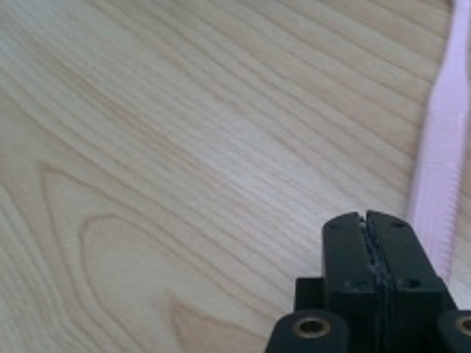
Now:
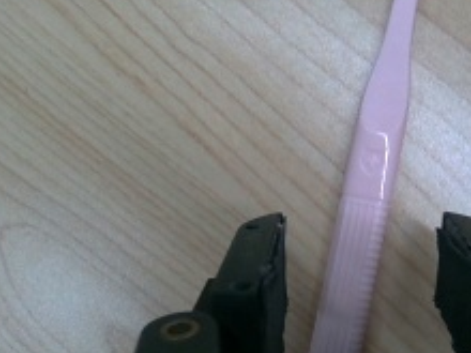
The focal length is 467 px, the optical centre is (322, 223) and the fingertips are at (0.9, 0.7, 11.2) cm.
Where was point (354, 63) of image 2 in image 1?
[418, 84]
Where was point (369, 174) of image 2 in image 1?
[442, 146]
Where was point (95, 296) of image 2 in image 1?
[167, 276]
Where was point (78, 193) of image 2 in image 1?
[167, 188]
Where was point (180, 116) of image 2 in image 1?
[268, 127]
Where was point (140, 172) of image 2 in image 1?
[227, 169]
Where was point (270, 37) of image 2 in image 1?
[348, 72]
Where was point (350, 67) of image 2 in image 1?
[415, 87]
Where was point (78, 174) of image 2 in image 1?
[170, 173]
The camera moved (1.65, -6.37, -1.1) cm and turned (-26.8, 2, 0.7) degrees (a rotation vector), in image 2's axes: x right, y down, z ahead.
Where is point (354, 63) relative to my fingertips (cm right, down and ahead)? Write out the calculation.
Match in image 1: (418, 84)
Lens distortion: small
Without the rotation = (418, 84) rotated by (26.8, -2, -0.7) degrees = (425, -217)
Parallax in y = -217 - 63 = -280 px
Pixels from centre = -217 - 223 = -440 px
Depth = (focal length * move down - pixels from centre * move ahead) / parallax = (467 * (-6.37) - (-440) * (-1.1)) / (-280) = (-2974.79 - 484) / (-280) = -3458.79 / (-280) = 12.4 cm
Right of the camera = (x - centre x) * depth / focal length = (354 - 322) * 12.4 / 467 = 0.8 cm
Down from the camera = (y - centre y) * depth / focal length = (63 - 223) * 12.4 / 467 = -4.2 cm
Offset = (right, down, depth) - fingertips = (0.8, -4.2, 12.4) - (0.9, 0.7, 11.2) = (-0.1, -4.9, 1.2) cm
Between the fingers? no
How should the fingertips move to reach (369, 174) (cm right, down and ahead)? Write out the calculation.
Match in image 1: (442, 146)
Lens distortion: small
Without the rotation = (442, 146) rotated by (26.8, -2, -0.7) degrees = (446, -118)
Parallax in y = -118 - 174 = -292 px
Pixels from centre = -118 - 223 = -341 px
Depth = (focal length * move down - pixels from centre * move ahead) / parallax = (467 * (-6.37) - (-341) * (-1.1)) / (-292) = (-2974.79 - 375.1) / (-292) = -3349.89 / (-292) = 11.5 cm
Right of the camera = (x - centre x) * depth / focal length = (369 - 322) * 11.5 / 467 = 1.2 cm
Down from the camera = (y - centre y) * depth / focal length = (174 - 223) * 11.5 / 467 = -1.2 cm
Offset = (right, down, depth) - fingertips = (1.2, -1.2, 11.5) - (0.9, 0.7, 11.2) = (0.3, -1.9, 0.3) cm
Between the fingers? maybe
